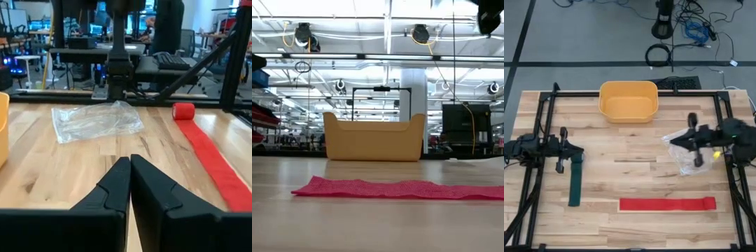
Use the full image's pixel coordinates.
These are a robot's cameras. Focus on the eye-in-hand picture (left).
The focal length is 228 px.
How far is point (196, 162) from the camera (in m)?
0.447
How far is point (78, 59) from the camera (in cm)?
117.8
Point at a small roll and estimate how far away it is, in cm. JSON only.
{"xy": [183, 110], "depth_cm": 64.7}
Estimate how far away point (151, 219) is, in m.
0.069
